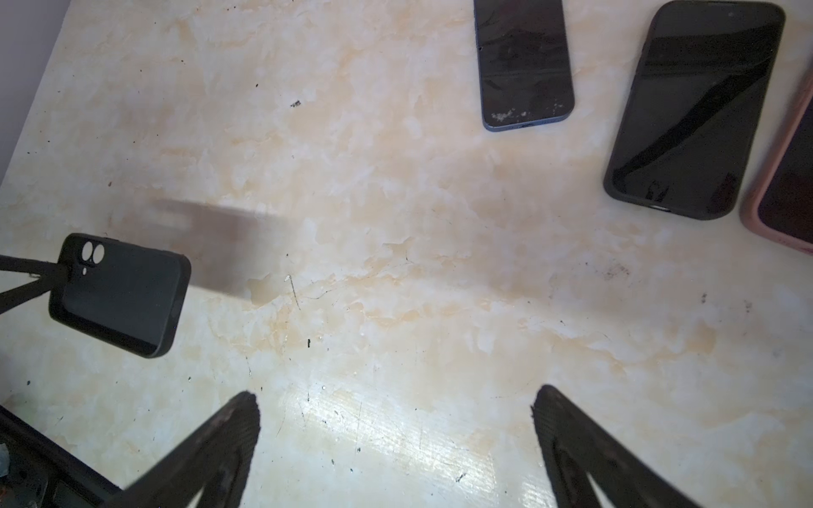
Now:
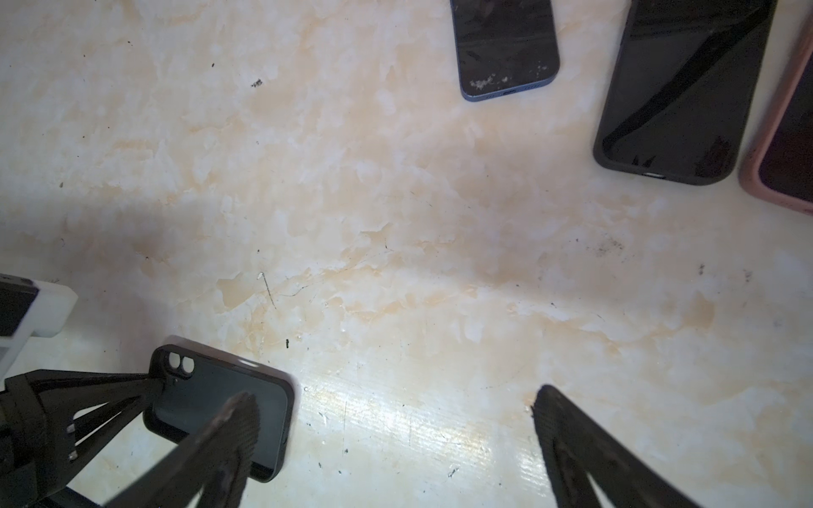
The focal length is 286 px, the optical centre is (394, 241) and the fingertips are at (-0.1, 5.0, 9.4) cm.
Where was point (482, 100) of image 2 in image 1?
[502, 130]
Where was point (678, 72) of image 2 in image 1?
[684, 117]
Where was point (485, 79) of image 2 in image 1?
[505, 112]
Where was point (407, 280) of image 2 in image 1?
[425, 291]
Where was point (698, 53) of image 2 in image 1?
[702, 101]
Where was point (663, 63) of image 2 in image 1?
[670, 107]
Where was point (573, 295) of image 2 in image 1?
[581, 314]
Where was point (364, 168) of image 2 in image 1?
[390, 185]
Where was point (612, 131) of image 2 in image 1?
[622, 165]
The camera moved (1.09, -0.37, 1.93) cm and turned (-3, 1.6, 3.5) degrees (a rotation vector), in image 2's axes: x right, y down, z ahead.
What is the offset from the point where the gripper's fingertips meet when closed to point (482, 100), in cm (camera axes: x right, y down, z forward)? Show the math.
In image 1: (502, 130)
Lens distortion: small
With the camera's turn undone = (502, 130) rotated by (3, -1.6, -3.5) degrees = (488, 107)
Shift in y = 107 - 100 = 7 px, too small to triangulate
Depth ≈ 22.3 cm
Right of the camera ≈ 7.0 cm
Down from the camera ≈ -10.3 cm
From the fingertips = (right, down, depth) - fingertips = (7.0, -10.3, 22.3) - (-0.1, 5.0, 9.4) = (7.1, -15.3, 12.9) cm
Would closing now pinch that exact spot? no
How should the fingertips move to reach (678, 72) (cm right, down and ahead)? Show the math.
In image 1: (684, 117)
Lens distortion: small, but non-square pixels can throw off triangulation
Depth ≈ 18.3 cm
Right of the camera ≈ 18.3 cm
Down from the camera ≈ -10.1 cm
From the fingertips = (right, down, depth) - fingertips = (18.3, -10.1, 18.3) - (-0.1, 5.0, 9.4) = (18.4, -15.1, 8.9) cm
Would closing now pinch that exact spot? no
